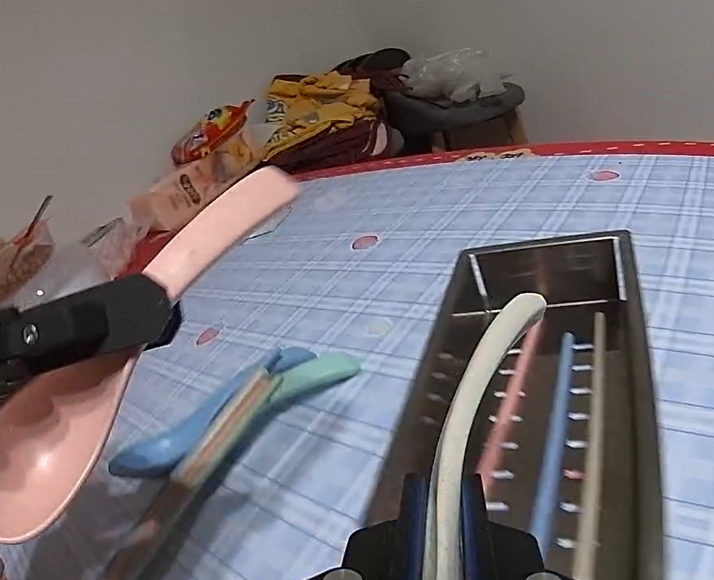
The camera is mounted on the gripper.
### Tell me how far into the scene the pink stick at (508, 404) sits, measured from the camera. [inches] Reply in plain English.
The z-distance from the camera to the pink stick at (508, 404) is 8.7 inches.

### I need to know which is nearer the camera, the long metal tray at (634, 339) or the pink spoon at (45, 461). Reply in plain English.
Of the two, the long metal tray at (634, 339) and the pink spoon at (45, 461), the one nearest the camera is the pink spoon.

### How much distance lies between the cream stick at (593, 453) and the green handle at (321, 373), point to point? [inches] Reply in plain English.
The direct distance between the cream stick at (593, 453) and the green handle at (321, 373) works out to 6.2 inches.

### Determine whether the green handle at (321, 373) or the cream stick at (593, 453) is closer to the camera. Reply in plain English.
Between the cream stick at (593, 453) and the green handle at (321, 373), the nearer to the camera turns out to be the cream stick.

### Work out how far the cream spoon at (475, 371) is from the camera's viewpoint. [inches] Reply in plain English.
Relative to the camera, the cream spoon at (475, 371) sits at a depth of 5.7 inches.

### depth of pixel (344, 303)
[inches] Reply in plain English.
Looking through the camera, pixel (344, 303) is about 14.8 inches away.

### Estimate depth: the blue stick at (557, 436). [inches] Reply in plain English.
The camera sees the blue stick at (557, 436) at a depth of 7.6 inches.

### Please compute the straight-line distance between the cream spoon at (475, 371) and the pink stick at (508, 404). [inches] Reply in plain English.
The 3D distance between the cream spoon at (475, 371) and the pink stick at (508, 404) comes to 3.5 inches.

